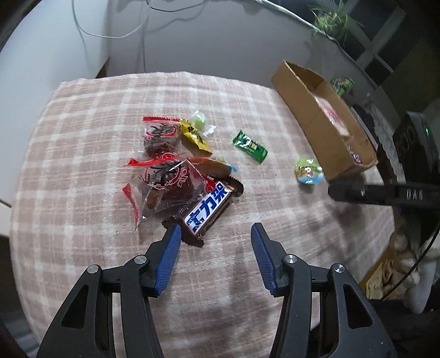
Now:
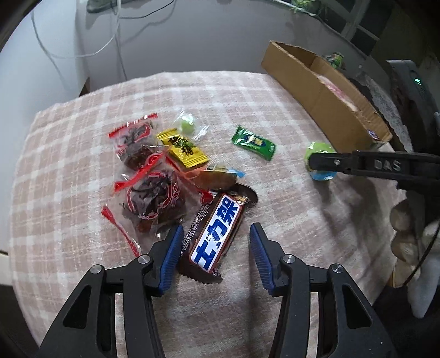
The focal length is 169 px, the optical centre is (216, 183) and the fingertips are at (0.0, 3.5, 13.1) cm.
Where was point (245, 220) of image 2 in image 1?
[233, 204]
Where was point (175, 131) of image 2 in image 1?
[189, 125]
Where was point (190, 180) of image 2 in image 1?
[196, 168]
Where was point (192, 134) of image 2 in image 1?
[202, 130]
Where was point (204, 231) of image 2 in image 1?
[199, 203]
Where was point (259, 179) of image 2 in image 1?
[248, 176]
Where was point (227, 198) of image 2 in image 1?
[221, 184]
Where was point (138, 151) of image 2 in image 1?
[159, 145]
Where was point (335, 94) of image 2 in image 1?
[328, 118]
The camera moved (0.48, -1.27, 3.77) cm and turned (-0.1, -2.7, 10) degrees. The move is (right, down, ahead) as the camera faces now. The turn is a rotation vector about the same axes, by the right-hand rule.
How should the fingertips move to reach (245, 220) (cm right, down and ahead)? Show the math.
In image 1: (233, 204)
Lens distortion: small
Corrected for the turn = (233, 204) rotated by (0.1, 2.7, -10) degrees = (244, 200)
Shift in y = 200 - 220 = -20 px
Pixels from centre = 200 - 183 = 17 px
Depth = (focal length * move down - pixels from centre * move ahead) / shift = (169 * (-1.27) - 17 * 3.77) / (-20) = (-214.63 - 64.09) / (-20) = -278.72 / (-20) = 13.9 cm
Right of the camera = (x - centre x) * depth / focal length = (245 - 216) * 13.9 / 169 = 2.4 cm
Down from the camera = (y - centre y) * depth / focal length = (220 - 183) * 13.9 / 169 = 3.0 cm
Offset = (right, down, depth) - fingertips = (2.4, 3.0, 13.9) - (0.0, 3.5, 13.1) = (2.4, -0.5, 0.8) cm
If I closed now, would that point be between the fingertips? maybe
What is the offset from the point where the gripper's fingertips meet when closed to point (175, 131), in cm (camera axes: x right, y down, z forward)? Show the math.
In image 1: (189, 125)
Lens distortion: small
Corrected for the turn = (189, 125) rotated by (0.1, 2.7, -10) degrees = (187, 130)
Shift in x = 187 - 175 = 12 px
Pixels from centre = 187 - 216 = -29 px
Depth = (focal length * move right - pixels from centre * move ahead) / shift = (169 * 0.48 - (-29) * 3.77) / 12 = (81.12 - (-109.33)) / 12 = 190.45 / 12 = 15.9 cm
Right of the camera: about -4.1 cm
Down from the camera: about -5.0 cm
Offset = (right, down, depth) - fingertips = (-4.1, -5.0, 15.9) - (0.0, 3.5, 13.1) = (-4.1, -8.5, 2.8) cm
If I closed now, would that point be between the fingertips? no
